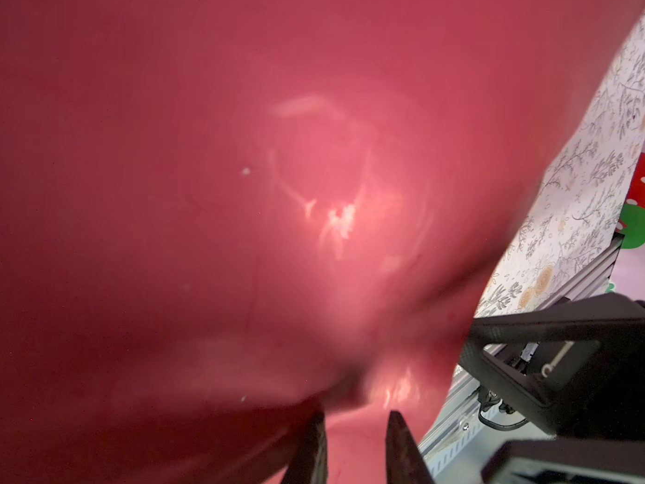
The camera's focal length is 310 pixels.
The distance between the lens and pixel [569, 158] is 289 mm.
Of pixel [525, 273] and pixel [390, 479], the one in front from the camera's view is pixel [390, 479].
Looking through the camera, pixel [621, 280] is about 522 mm away.
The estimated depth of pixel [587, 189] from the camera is 339 mm.
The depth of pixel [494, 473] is 76 mm.
